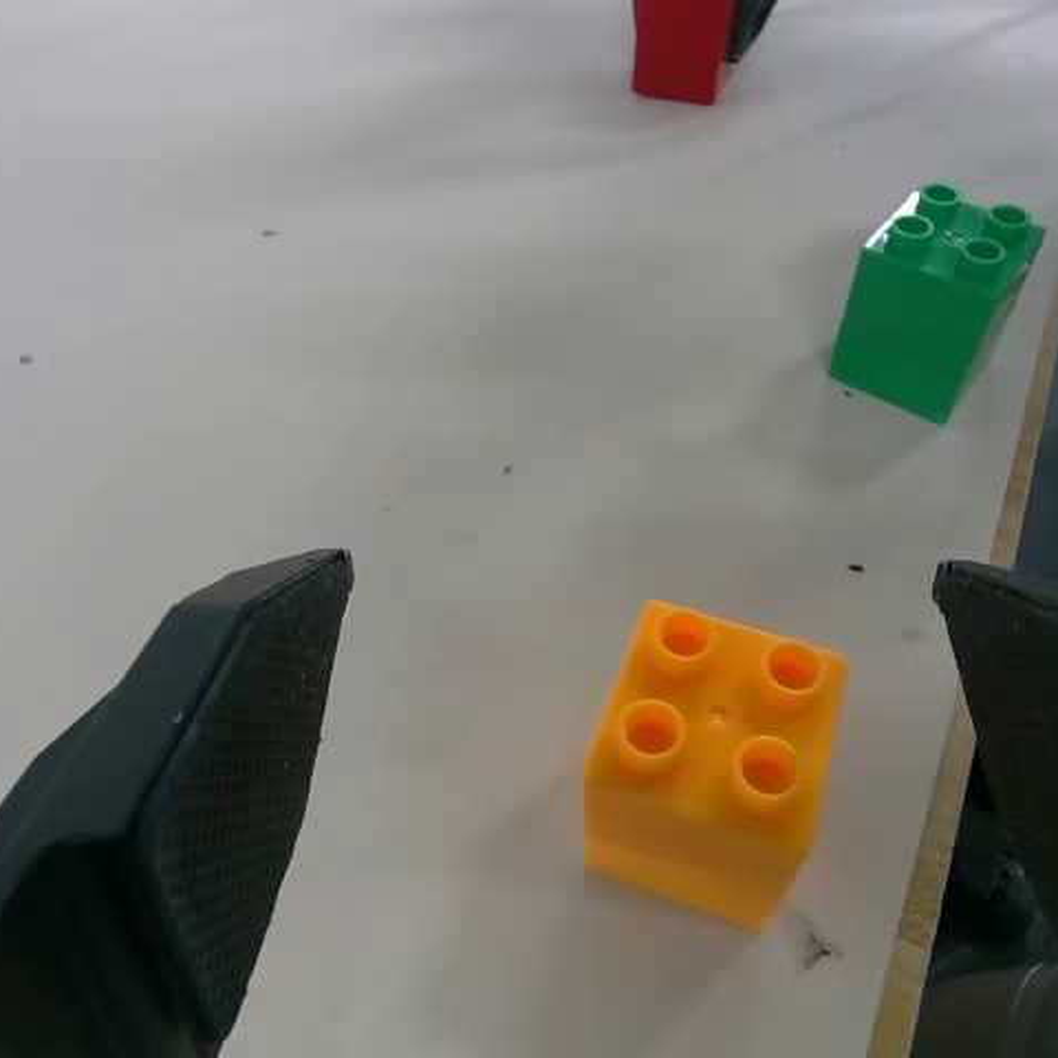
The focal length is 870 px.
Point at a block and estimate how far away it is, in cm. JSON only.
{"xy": [713, 743], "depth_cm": 12.4}
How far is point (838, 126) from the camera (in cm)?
29.2
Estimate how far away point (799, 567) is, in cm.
17.9
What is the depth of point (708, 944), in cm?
13.4
